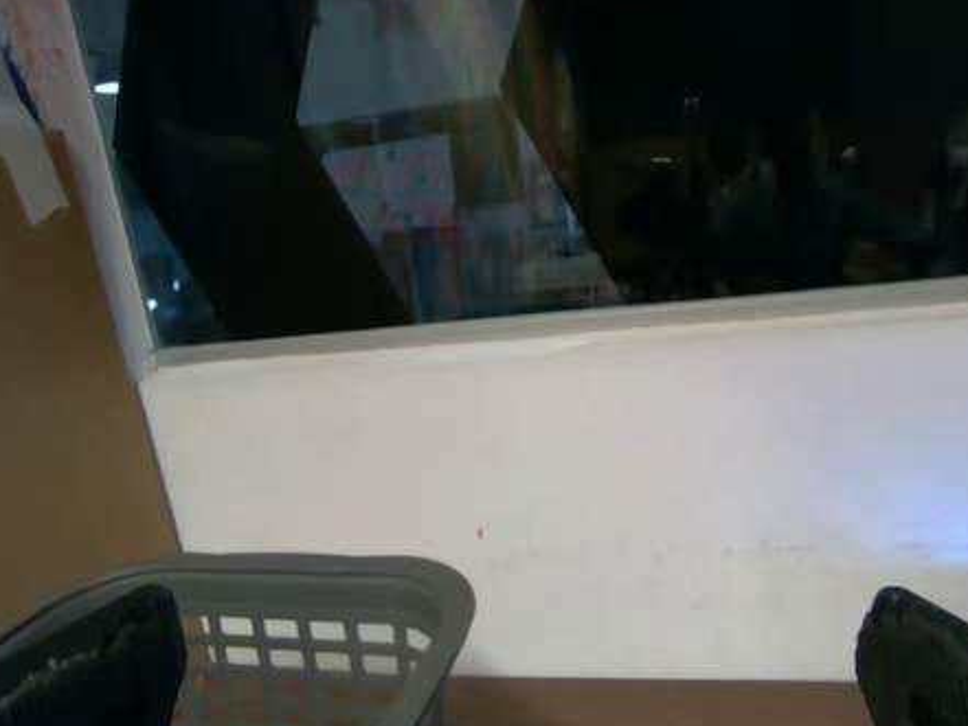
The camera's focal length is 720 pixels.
- if the hand moves 8 inches straight ahead, does it still fall short of the basket at pixel (325, 634)
Yes or no?
- yes
- Up or down, going by the wrist camera, to point the end effector at the basket at pixel (325, 634)?
- down
- Measure the sideways offset of the basket at pixel (325, 634) from the jaws. Give it in inches.
- 4.8 inches to the left
